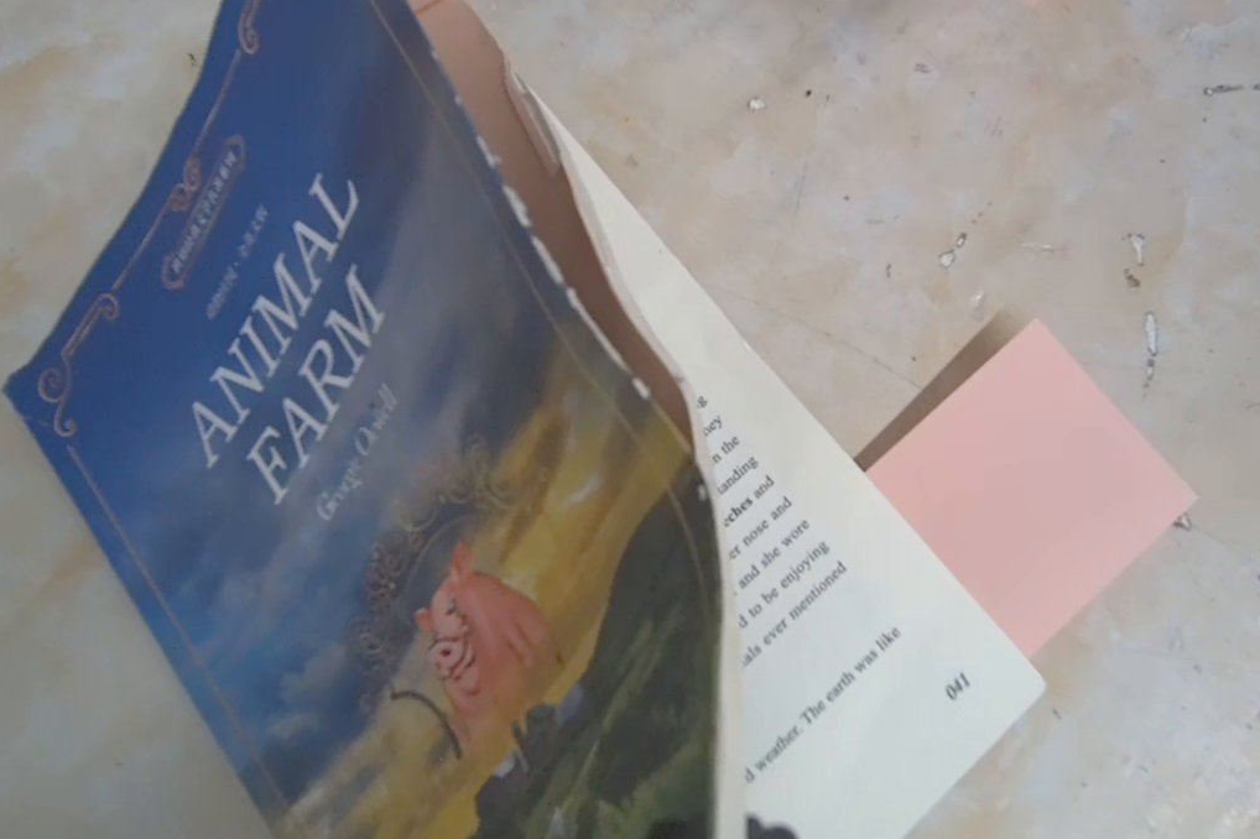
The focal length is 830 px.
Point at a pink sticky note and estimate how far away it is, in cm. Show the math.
Location: (1034, 489)
Endpoints: (947, 563), (1118, 410)
Span in the image = sqrt((1118 - 947)^2 + (563 - 410)^2) = 229 px
Physical span: about 5.1 cm
Depth = focal length * physical span / span in the image = 830 * 5.1 / 229 = 18.5 cm
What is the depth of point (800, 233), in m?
0.20
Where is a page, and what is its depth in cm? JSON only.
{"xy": [885, 679], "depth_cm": 17.7}
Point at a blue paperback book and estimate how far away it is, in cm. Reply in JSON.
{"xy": [383, 483], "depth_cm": 15.0}
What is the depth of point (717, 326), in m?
0.20
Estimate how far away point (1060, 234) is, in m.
0.20
